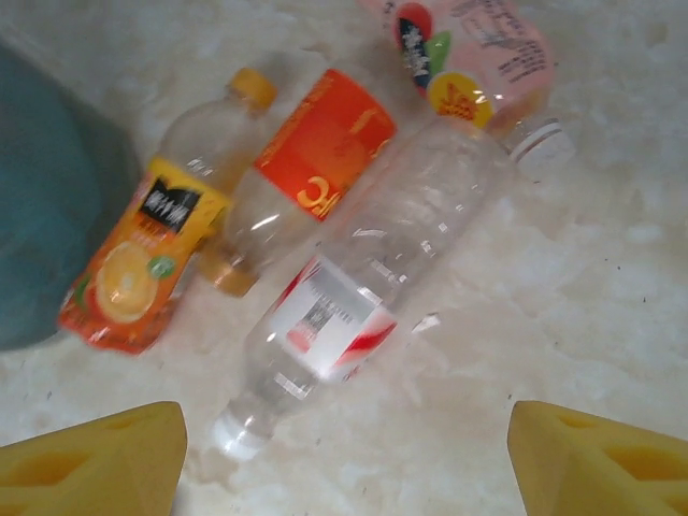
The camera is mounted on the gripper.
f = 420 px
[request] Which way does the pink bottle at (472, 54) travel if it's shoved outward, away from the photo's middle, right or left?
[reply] Right.
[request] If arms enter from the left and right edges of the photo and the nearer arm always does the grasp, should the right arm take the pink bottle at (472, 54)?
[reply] Yes.
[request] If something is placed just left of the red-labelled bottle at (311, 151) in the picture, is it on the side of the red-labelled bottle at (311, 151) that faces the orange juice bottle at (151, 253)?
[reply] Yes.
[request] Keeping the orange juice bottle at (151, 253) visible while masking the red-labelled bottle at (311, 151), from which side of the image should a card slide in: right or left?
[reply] Right.
